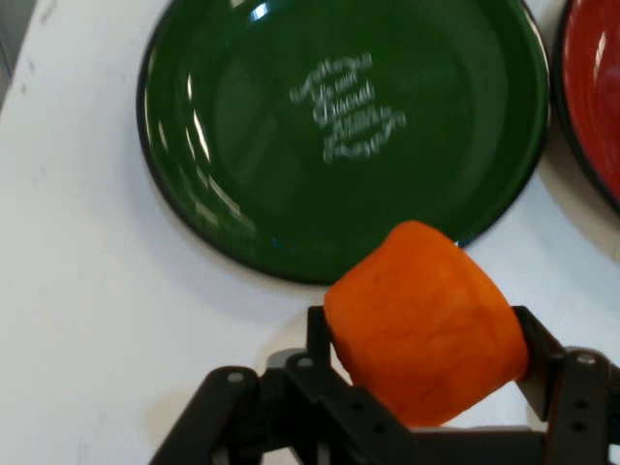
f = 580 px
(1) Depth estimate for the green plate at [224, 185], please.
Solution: 33.6 cm
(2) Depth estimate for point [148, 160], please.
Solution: 32.1 cm
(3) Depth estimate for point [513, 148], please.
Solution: 31.4 cm
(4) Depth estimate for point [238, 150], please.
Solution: 34.4 cm
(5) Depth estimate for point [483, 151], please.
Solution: 32.6 cm
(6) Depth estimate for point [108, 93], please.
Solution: 36.5 cm
